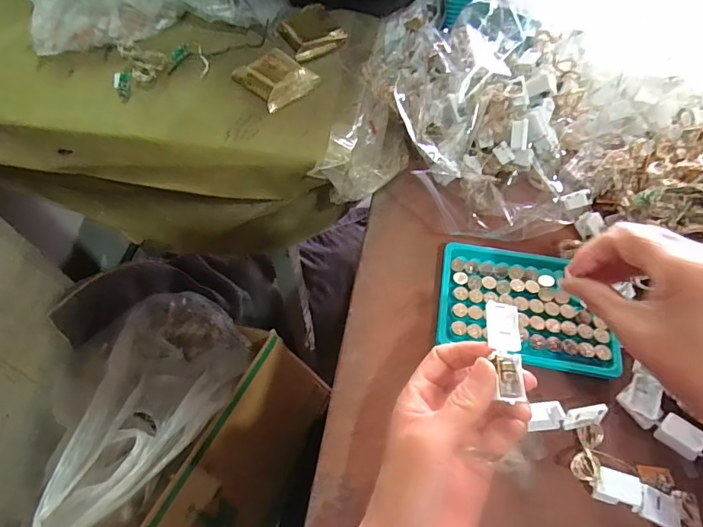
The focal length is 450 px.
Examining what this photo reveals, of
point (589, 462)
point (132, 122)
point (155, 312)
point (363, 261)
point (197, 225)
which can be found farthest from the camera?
point (155, 312)

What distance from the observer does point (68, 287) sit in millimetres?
700

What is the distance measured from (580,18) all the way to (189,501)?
0.788 m

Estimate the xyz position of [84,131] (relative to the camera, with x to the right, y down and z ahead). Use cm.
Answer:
(-25.7, -12.7, 42.6)

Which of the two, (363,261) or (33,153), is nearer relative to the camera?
(363,261)

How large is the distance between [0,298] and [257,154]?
0.446 m

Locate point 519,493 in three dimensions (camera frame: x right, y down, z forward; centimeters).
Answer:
(10.8, 14.9, 29.1)

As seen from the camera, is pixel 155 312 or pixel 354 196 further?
pixel 155 312

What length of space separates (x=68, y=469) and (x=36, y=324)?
1.081 ft

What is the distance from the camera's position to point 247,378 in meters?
0.566

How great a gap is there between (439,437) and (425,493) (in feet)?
0.094

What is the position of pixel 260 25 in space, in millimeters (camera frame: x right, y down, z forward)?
(-101, -263, 492)

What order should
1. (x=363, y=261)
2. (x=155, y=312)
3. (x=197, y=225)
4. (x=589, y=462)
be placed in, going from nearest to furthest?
(x=589, y=462) → (x=363, y=261) → (x=197, y=225) → (x=155, y=312)

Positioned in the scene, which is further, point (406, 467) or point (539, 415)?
point (539, 415)

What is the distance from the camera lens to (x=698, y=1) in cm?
64.2

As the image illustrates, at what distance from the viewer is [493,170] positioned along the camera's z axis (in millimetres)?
416

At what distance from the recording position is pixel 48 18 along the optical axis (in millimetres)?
500

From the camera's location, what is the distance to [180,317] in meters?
0.680

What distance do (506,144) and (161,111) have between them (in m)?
0.337

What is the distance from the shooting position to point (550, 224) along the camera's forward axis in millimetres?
399

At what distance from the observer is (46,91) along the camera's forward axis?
468 millimetres

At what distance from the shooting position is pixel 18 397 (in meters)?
0.627

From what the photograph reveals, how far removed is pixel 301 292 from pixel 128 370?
0.843 feet
